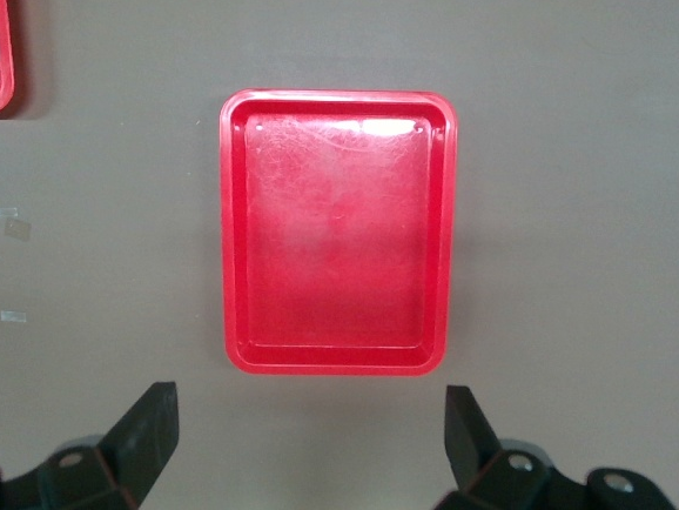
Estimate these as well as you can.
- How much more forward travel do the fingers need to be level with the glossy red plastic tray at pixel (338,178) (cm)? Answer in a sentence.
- Only counting the approach direction, the glossy red plastic tray at pixel (338,178) is forward of the fingertip plane by 38.6 cm.
